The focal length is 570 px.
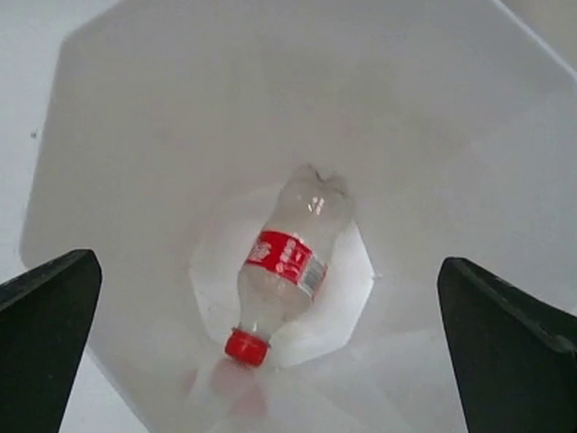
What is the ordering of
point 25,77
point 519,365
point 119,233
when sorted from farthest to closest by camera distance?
point 25,77 > point 119,233 > point 519,365

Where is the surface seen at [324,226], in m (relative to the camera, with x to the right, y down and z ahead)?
(0.028, 0.008, 0.444)

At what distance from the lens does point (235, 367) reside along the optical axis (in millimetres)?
414

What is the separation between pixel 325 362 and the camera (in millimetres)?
456

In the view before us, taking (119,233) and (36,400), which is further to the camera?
(119,233)

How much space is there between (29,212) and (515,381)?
17.0cm

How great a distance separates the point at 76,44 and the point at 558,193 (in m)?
0.205

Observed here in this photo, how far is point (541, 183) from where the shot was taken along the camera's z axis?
247 millimetres

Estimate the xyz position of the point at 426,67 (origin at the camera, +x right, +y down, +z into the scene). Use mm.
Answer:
(74, -80, 301)

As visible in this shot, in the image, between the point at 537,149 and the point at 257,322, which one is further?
the point at 257,322

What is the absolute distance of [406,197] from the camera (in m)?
0.394

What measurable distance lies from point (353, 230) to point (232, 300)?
120 millimetres

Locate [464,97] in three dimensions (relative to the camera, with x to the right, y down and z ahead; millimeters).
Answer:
(90, -61, 289)

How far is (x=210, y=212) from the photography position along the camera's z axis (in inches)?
19.18

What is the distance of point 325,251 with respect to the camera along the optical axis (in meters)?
0.439

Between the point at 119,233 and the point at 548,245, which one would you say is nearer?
the point at 548,245

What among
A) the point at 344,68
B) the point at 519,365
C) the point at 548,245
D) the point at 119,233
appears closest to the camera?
the point at 519,365

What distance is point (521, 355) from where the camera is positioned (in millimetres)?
98

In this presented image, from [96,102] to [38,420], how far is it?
16.2 centimetres

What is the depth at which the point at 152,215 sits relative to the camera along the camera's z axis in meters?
0.361

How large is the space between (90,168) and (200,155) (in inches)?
5.82

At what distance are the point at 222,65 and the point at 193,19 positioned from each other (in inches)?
1.94

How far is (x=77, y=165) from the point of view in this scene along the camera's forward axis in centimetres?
23.7
